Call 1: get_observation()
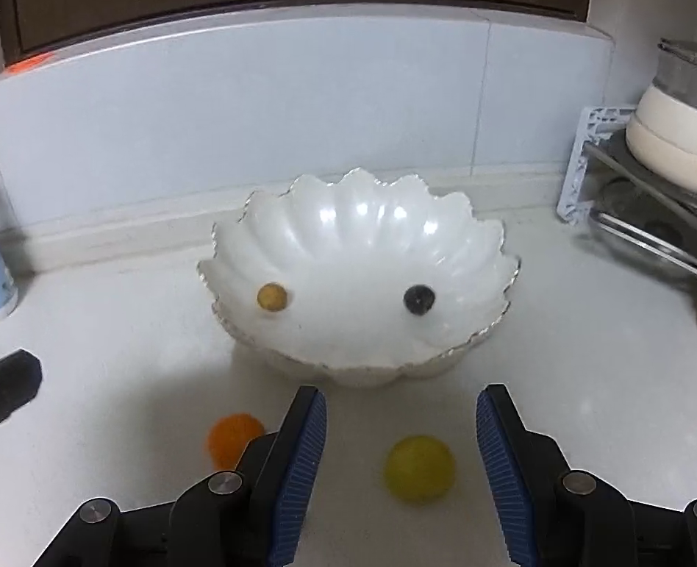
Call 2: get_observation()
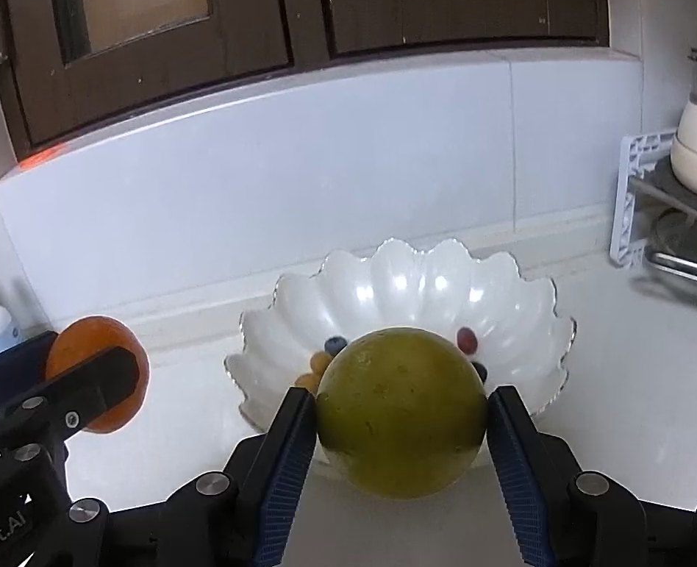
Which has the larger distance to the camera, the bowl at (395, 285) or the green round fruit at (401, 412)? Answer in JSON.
{"estimate": "bowl"}
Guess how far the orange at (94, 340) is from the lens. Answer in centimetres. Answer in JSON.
{"estimate_cm": 14.7}
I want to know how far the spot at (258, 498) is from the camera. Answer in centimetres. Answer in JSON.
{"estimate_cm": 7.8}
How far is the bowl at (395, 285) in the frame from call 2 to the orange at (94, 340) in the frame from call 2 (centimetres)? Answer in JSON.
{"estimate_cm": 35.3}
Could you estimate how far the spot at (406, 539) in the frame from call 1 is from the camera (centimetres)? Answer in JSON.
{"estimate_cm": 26.7}
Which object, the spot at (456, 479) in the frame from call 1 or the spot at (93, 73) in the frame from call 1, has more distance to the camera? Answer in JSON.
{"estimate": "spot at (93, 73) in the frame from call 1"}
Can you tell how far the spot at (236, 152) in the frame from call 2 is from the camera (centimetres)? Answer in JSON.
{"estimate_cm": 42.4}
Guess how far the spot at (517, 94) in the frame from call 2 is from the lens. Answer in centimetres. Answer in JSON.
{"estimate_cm": 42.3}
